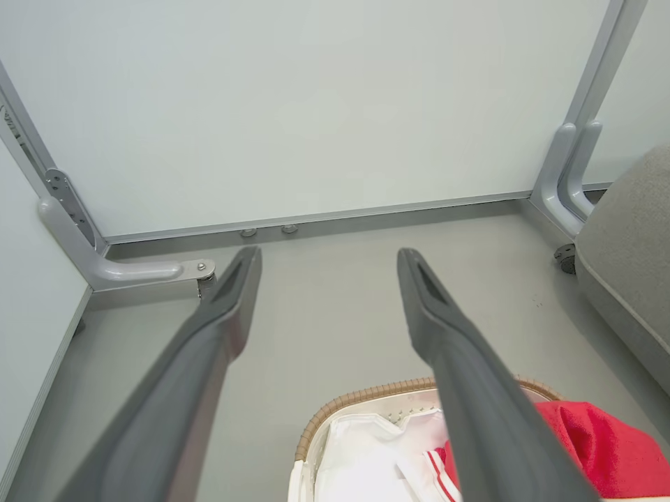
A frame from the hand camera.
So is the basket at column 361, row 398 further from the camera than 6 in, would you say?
yes
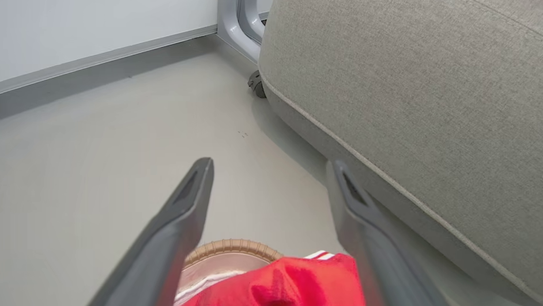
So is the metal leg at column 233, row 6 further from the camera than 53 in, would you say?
no
